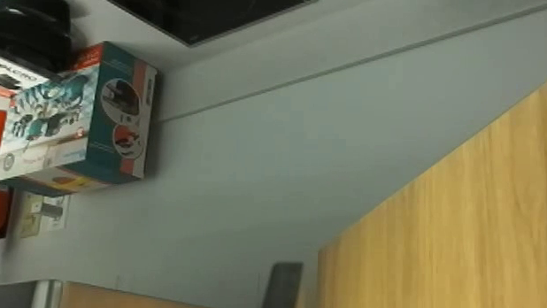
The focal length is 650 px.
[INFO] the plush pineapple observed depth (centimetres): not found
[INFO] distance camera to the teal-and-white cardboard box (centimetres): 124.6
